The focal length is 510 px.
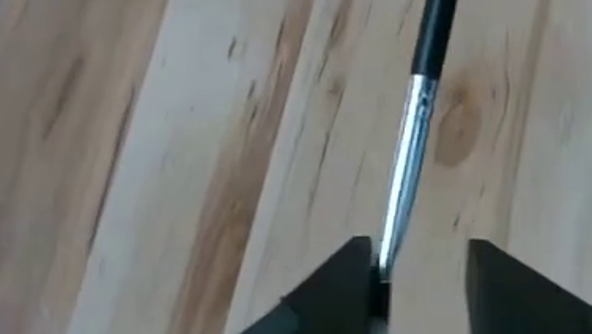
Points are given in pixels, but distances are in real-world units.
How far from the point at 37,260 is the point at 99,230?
18mm

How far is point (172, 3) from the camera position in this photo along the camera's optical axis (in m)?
0.17

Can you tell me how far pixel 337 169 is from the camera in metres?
0.18

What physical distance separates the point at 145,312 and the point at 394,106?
107 mm

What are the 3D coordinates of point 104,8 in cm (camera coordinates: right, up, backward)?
(-5.7, 4.8, -16.7)

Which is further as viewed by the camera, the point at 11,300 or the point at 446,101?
the point at 446,101

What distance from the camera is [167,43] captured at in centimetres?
17.0

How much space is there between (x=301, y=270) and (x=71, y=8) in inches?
4.20

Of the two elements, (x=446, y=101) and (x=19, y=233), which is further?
(x=446, y=101)

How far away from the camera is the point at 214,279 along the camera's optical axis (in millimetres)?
169

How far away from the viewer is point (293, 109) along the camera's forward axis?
0.18 meters

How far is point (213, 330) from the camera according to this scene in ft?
0.55

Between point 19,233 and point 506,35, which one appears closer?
point 19,233

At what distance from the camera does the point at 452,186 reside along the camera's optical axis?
0.19 metres

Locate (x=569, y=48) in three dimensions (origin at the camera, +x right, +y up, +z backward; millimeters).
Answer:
(115, 51, -200)

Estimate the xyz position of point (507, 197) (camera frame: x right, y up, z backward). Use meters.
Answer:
(0.084, -0.012, -0.191)

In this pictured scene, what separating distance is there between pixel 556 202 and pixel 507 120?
0.132 ft

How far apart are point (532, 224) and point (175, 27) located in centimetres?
15.0

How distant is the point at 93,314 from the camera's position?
162mm

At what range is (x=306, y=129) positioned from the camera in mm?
177
